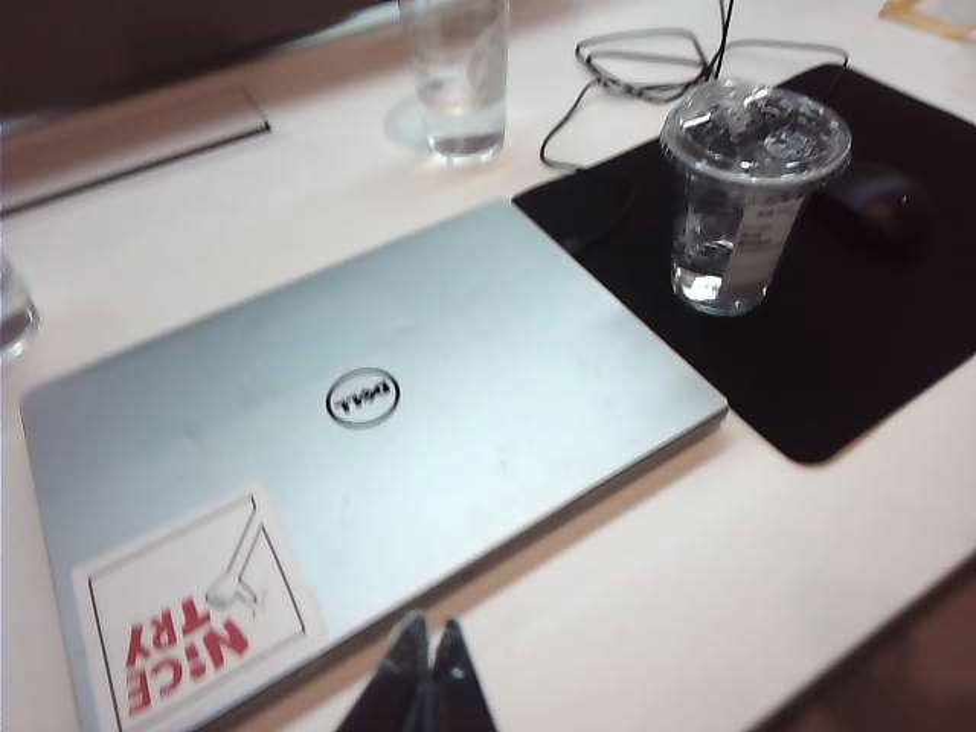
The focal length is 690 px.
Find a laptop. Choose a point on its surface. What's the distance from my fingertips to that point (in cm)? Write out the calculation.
Where the fingertips would meet: at (433, 645), depth ≈ 9.5 cm
Laptop: at (366, 443), depth ≈ 35.7 cm
Forward = object depth - fingertip depth = 35.7 - 9.5 = 26.2 cm
Right of the fingertips ≈ -6.0 cm
Down from the fingertips ≈ 0.1 cm
Straight-line distance = √(forward² + right² + down²) = √(26.2² + (-6.0)² + 0.1²) = 26.9 cm
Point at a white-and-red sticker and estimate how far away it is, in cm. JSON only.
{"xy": [189, 619], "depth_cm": 30.0}
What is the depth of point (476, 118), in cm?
53.7
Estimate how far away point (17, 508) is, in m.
0.36
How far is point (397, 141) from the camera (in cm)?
59.0
